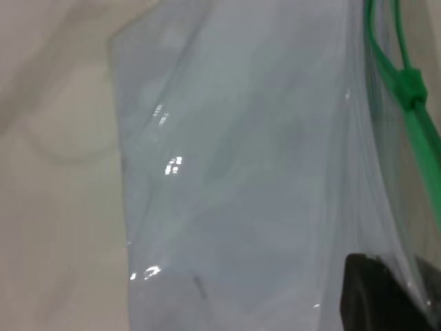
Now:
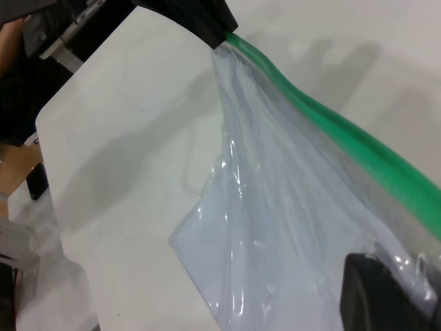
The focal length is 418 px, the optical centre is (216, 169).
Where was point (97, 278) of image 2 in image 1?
out of view
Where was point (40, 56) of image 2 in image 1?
out of view
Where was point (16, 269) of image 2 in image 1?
out of view
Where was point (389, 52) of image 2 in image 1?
out of view
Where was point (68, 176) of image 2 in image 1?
out of view
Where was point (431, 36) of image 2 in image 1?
out of view
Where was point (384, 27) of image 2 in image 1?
out of view
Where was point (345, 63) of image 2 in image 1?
out of view
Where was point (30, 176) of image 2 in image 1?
out of view
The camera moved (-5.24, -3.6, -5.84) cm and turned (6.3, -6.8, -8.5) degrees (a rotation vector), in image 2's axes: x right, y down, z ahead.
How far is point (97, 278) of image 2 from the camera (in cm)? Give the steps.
In image 1: out of view, so can't triangulate
Estimated depth ≈ 47.5 cm
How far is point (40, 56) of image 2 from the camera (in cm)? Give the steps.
In image 1: out of view, so can't triangulate
Estimated depth ≈ 105.4 cm
